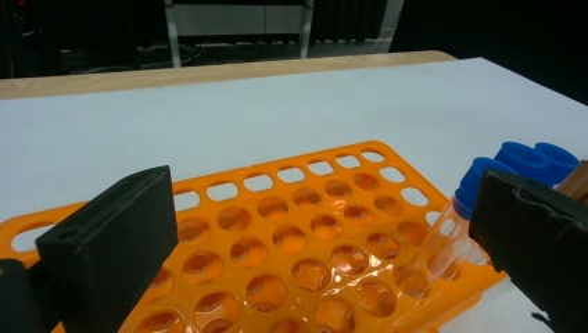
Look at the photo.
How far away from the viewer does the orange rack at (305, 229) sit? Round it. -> 16 cm
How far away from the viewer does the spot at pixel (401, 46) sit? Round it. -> 149 cm
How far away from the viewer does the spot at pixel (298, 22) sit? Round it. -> 177 cm
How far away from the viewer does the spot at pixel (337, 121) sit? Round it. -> 35 cm
